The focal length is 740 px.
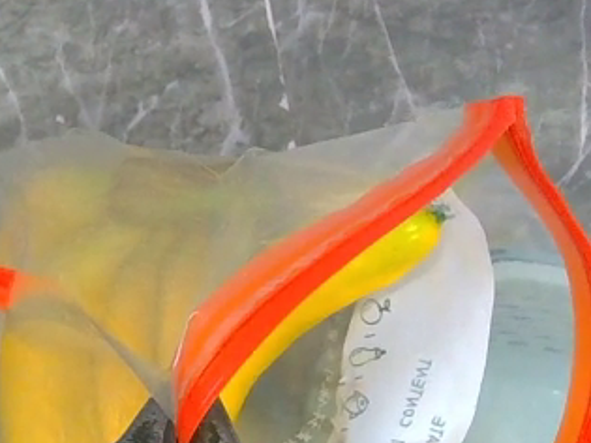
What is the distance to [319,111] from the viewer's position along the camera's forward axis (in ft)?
1.518

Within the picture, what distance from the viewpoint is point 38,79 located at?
1.368 ft

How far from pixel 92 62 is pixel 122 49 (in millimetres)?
19

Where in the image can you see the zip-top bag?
(92, 229)

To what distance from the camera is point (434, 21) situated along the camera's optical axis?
49.7 cm

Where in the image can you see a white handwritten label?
(409, 374)

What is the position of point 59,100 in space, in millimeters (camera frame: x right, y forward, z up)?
(-135, 418, 69)

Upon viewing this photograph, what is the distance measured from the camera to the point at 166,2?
1.468 feet

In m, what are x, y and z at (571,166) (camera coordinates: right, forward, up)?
(0.179, 0.506, 0.035)

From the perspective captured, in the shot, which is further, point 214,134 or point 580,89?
point 580,89

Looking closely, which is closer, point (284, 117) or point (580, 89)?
point (284, 117)

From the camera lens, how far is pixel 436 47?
49.4 centimetres

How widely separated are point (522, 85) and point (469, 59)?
4.0 cm

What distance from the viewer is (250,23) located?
0.460 meters

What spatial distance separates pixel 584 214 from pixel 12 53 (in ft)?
1.215

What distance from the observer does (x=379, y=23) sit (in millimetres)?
485

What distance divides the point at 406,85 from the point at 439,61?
0.097 feet

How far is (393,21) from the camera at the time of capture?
0.488 metres
